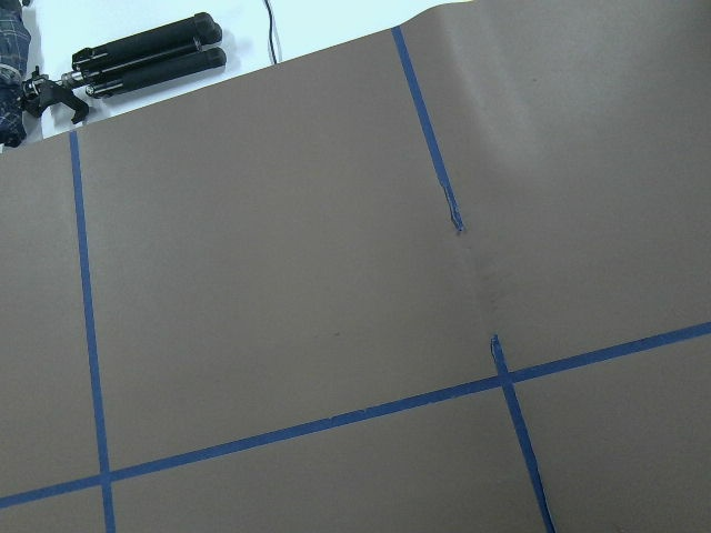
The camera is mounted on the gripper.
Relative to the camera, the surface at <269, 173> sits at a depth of 22.2 inches.
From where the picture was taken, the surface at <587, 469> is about 17.5 inches away.
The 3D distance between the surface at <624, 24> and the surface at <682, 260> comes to 10.1 inches.
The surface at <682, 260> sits 18.6 inches from the camera.
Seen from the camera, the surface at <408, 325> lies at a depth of 19.6 inches.
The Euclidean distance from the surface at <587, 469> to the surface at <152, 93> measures 27.5 inches.
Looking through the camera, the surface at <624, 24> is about 21.1 inches away.
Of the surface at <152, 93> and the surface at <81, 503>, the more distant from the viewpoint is the surface at <152, 93>.
